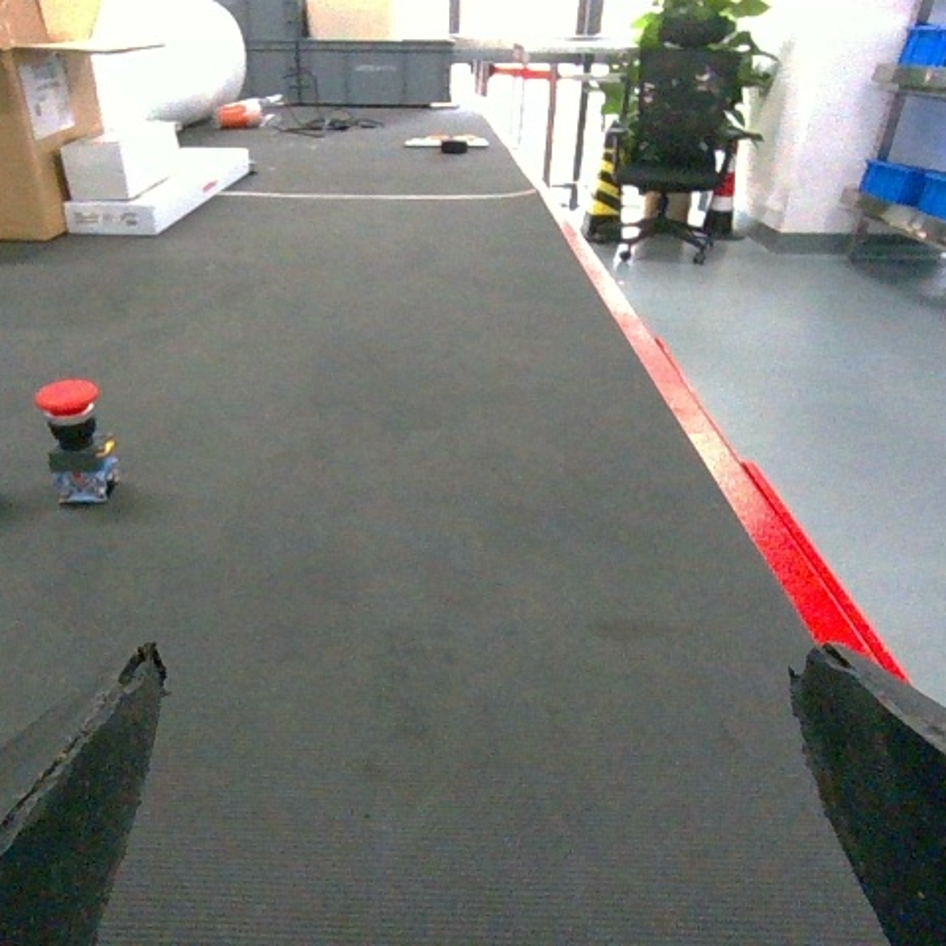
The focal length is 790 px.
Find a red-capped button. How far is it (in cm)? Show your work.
Position in the image: (66, 399)
Opposite edges: (37, 402), (97, 392)
Size in the image = √((97 − 37)² + (402 − 392)²) = 61 px
Physical size ≈ 3.6 cm
Distance = focal length × physical size / size in the image = 790 × 3.6 / 61 = 46.6 cm
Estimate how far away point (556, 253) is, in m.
1.103
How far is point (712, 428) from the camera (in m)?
0.656
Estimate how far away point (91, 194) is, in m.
1.158
